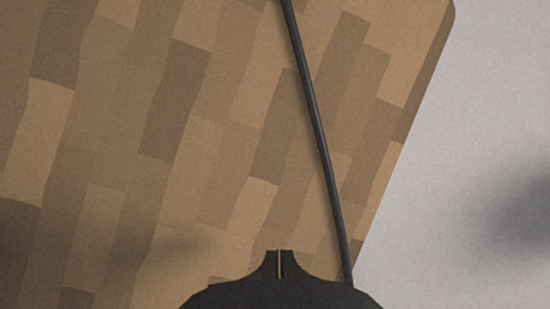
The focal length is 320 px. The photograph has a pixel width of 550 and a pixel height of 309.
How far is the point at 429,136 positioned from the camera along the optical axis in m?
0.18

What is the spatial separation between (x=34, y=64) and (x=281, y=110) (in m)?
0.11

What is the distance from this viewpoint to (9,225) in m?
0.15

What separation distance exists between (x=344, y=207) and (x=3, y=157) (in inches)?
6.68

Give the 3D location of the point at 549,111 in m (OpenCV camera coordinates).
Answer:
(0.165, -0.026, 0.190)

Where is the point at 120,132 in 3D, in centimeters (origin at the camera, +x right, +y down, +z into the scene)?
(-7.4, -1.1, 15.2)

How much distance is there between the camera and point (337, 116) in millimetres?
168

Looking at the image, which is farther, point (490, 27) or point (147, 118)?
point (490, 27)

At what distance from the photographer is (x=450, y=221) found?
194 mm

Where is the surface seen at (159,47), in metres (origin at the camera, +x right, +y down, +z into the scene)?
(-0.054, -0.050, 0.148)

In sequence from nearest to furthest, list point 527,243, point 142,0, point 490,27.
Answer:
point 142,0 < point 490,27 < point 527,243

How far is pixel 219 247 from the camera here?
0.17 metres

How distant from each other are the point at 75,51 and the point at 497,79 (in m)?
0.22

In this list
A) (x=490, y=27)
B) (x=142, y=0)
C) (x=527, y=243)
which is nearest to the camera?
(x=142, y=0)

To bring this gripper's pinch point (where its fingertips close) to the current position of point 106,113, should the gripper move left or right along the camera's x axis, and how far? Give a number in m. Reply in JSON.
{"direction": "left", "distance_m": 0.081}

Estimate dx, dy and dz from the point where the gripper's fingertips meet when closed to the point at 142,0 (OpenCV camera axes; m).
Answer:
(-0.062, -0.118, 0.003)

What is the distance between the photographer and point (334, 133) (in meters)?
0.17

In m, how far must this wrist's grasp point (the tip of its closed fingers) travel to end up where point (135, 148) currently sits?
0.09

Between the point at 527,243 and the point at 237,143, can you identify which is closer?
the point at 237,143

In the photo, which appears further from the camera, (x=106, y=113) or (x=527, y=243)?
(x=527, y=243)

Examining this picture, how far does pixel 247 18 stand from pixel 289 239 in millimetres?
117

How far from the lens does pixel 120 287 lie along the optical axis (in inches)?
6.57

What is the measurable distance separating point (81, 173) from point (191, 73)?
7.2 cm

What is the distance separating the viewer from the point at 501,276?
20.9cm

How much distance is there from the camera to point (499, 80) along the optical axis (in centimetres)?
18.1

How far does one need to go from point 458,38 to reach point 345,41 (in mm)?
65
